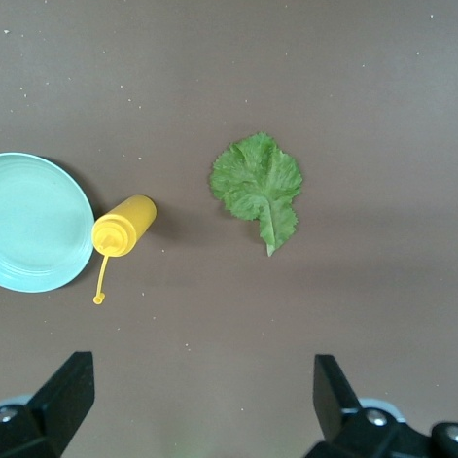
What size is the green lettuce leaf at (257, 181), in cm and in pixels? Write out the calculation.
Real span ≈ 14.3 cm
Edges: (228, 149), (296, 223)
Span in pixels = √((296 - 228)² + (223 - 149)²) = 100 px
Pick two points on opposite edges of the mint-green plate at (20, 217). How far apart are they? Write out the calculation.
Real span ≈ 19.8 cm
Edges: (21, 153), (21, 291)
Span in pixels = 291 - 153 = 138 px
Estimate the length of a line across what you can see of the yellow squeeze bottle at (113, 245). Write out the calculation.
Real span ≈ 4.2 cm
Edges: (92, 231), (126, 253)
Span in pixels = √((126 - 92)² + (253 - 231)²) = 40 px
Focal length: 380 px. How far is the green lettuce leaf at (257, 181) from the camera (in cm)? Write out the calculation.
Depth = focal length × real span / span in pixels = 380 × 14.3 / 100 = 54.3 cm
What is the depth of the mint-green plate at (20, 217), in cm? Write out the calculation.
Depth = focal length × real span / span in pixels = 380 × 19.8 / 138 = 54.5 cm
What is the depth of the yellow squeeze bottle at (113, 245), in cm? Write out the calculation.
Depth = focal length × real span / span in pixels = 380 × 4.2 / 40 = 39.9 cm
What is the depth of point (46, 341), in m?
0.59
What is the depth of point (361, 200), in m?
0.54
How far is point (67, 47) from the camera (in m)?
0.48
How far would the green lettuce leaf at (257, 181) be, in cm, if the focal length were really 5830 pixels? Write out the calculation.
Depth = focal length × real span / span in pixels = 5830 × 14.3 / 100 = 833.7 cm
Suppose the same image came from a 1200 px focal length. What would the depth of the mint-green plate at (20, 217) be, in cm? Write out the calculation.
Depth = focal length × real span / span in pixels = 1200 × 19.8 / 138 = 172.2 cm
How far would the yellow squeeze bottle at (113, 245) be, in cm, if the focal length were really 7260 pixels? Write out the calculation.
Depth = focal length × real span / span in pixels = 7260 × 4.2 / 40 = 762.3 cm
